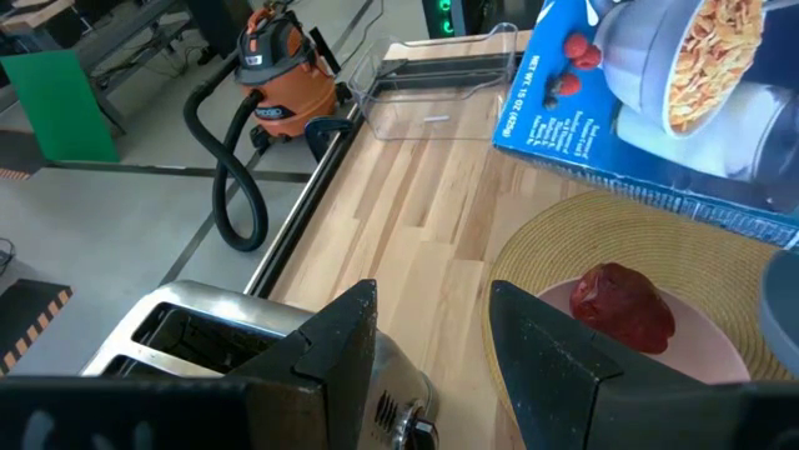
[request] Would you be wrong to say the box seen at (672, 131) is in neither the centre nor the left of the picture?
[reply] no
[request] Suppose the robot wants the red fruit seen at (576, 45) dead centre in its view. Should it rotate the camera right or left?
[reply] right
